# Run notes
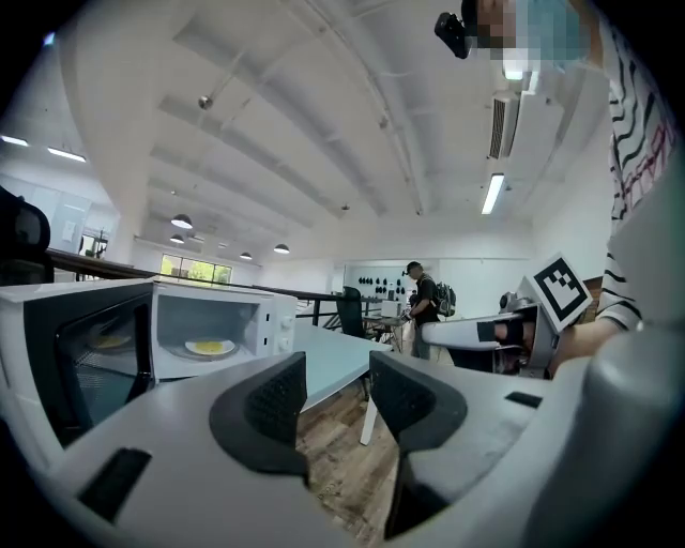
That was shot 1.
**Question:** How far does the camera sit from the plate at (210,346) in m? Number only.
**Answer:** 0.40

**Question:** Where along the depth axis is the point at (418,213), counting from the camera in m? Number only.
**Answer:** 4.17

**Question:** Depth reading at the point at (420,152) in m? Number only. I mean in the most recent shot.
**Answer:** 2.31

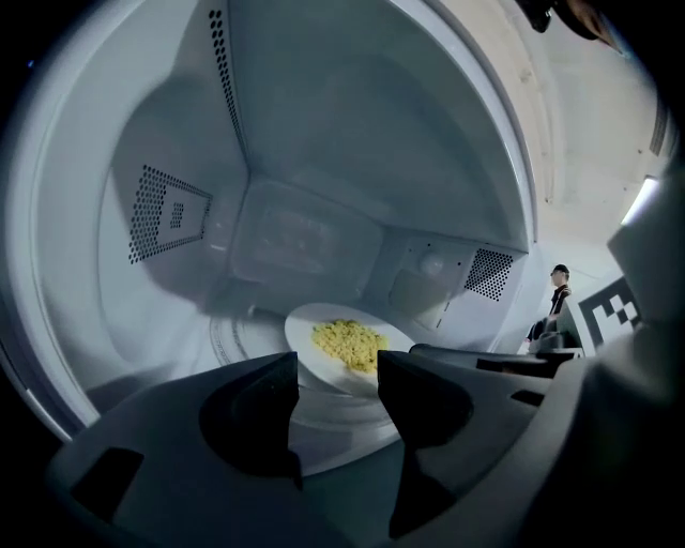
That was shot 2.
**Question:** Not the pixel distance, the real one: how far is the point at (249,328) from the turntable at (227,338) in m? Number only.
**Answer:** 0.03

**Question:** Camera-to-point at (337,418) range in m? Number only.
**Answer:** 0.08

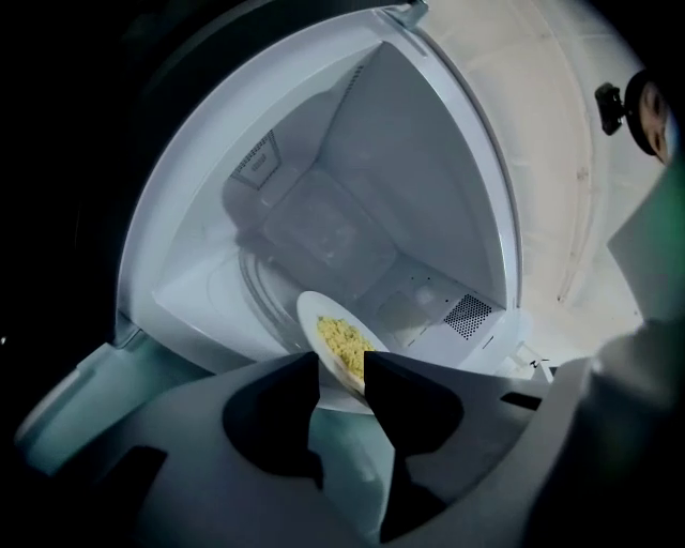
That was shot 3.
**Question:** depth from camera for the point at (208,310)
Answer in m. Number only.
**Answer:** 0.08

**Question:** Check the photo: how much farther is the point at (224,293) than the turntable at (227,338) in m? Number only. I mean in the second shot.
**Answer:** 0.07

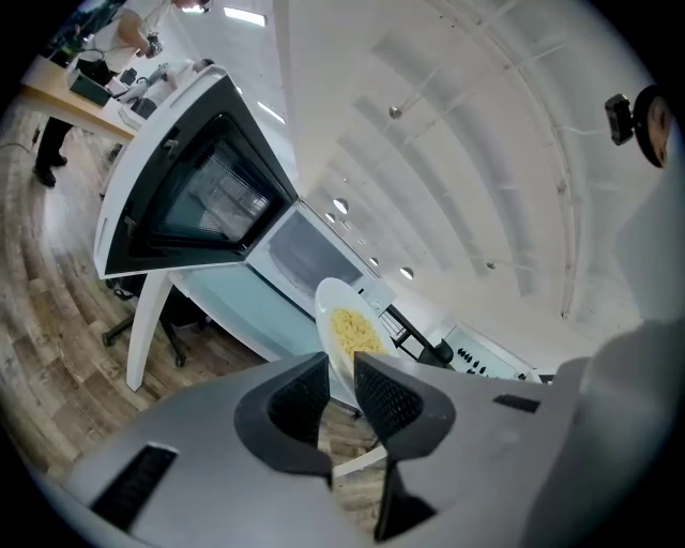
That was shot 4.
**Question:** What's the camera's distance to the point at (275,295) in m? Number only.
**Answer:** 0.45

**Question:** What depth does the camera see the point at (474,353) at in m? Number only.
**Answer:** 4.02

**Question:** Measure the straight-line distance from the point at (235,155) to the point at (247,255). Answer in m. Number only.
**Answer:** 0.31

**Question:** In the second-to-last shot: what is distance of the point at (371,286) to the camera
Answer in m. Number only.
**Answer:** 0.40

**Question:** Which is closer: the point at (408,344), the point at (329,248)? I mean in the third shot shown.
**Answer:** point at (408,344)

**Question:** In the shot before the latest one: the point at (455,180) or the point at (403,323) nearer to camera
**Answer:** point at (455,180)

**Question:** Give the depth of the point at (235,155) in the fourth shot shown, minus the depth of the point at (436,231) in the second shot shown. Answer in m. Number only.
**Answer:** -0.07

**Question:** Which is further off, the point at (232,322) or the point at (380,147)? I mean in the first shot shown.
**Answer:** point at (380,147)

